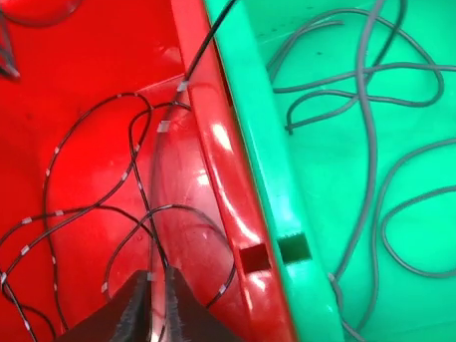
**Estimate depth: the green bin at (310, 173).**
That's 17.1 centimetres.

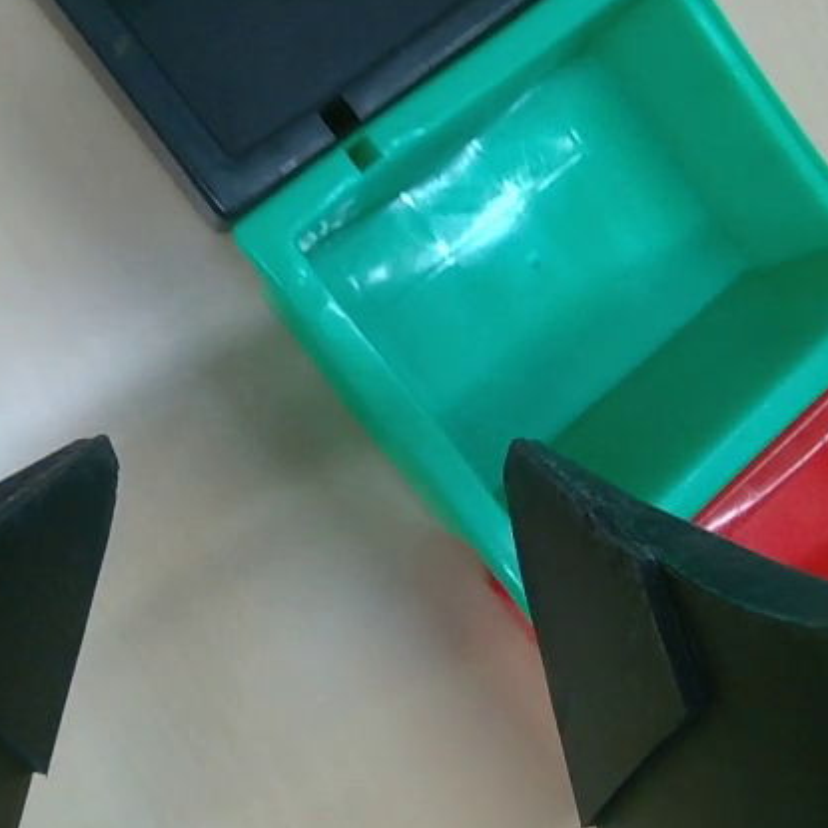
**Estimate depth: the black plastic bin at (260, 12).**
That's 25.1 centimetres.

